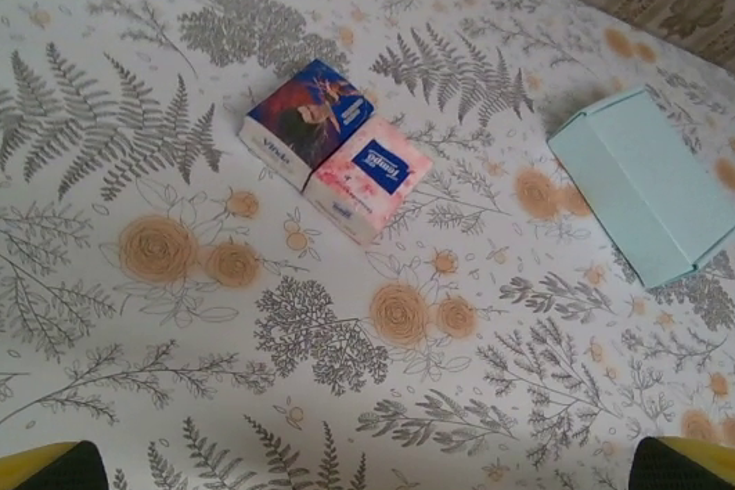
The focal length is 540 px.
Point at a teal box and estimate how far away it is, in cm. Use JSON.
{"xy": [642, 184], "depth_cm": 41.9}
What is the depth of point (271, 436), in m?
0.279
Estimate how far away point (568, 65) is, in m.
0.518
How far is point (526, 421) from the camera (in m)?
0.345
